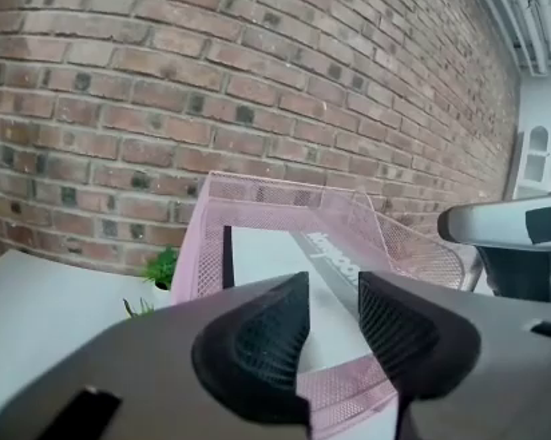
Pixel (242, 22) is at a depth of 31.1 cm.
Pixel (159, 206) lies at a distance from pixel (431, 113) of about 91.9 cm.
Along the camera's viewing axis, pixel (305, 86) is 40.4 cm out.
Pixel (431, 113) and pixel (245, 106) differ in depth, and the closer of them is pixel (245, 106).
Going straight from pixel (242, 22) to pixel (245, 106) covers 19.0 cm.
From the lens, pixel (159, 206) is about 42.9 cm away.
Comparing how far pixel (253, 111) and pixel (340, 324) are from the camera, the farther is pixel (253, 111).
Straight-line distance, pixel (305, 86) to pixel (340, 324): 47.2 cm.
